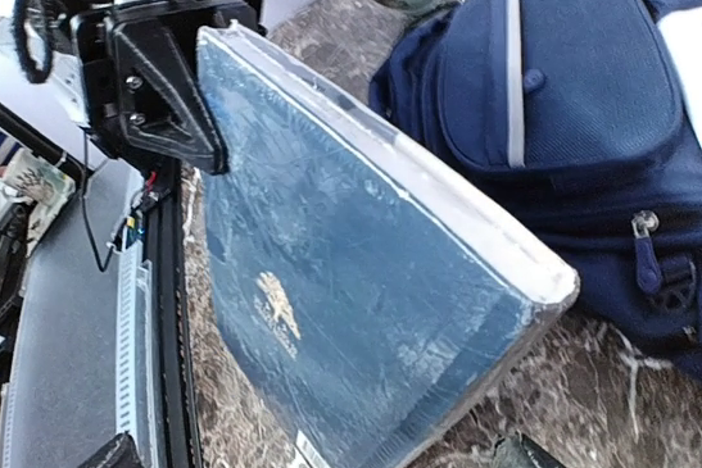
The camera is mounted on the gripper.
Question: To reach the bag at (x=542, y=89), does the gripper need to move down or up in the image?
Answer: Up.

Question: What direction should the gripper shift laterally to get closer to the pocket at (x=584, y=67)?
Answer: Right.

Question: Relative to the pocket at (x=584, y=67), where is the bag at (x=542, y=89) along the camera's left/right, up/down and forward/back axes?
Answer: Left: 2.6 cm, down: 1.3 cm and forward: 1.5 cm.

